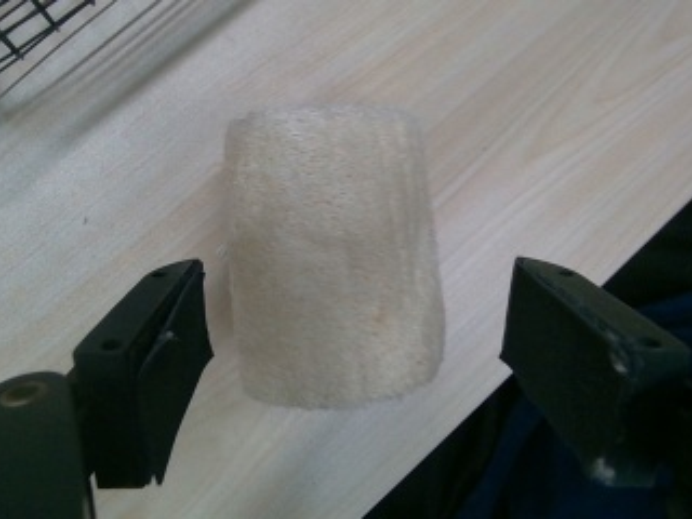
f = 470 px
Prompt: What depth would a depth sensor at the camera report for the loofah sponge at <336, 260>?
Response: ~11.7 centimetres

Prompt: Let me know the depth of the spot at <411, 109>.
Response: ~18.3 centimetres

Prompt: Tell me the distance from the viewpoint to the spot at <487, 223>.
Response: ~20.1 centimetres

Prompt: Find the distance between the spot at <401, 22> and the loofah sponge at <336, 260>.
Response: ~10.9 centimetres

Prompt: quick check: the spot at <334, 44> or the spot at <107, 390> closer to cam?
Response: the spot at <107, 390>

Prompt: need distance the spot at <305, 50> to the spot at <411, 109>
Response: ~4.6 centimetres

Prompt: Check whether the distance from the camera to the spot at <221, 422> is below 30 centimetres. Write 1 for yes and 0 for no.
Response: 1

